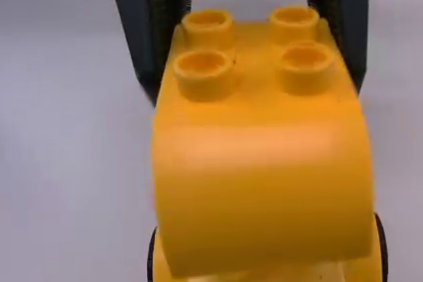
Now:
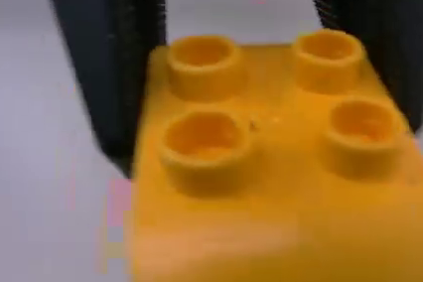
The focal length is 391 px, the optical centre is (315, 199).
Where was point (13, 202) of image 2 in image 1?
[35, 192]
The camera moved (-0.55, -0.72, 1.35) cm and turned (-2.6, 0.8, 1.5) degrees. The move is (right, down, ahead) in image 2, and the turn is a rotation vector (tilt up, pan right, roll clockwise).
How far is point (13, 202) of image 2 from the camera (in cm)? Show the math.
Match in image 1: (35, 192)
Lens distortion: too large to triangulate
Depth: about 13.2 cm
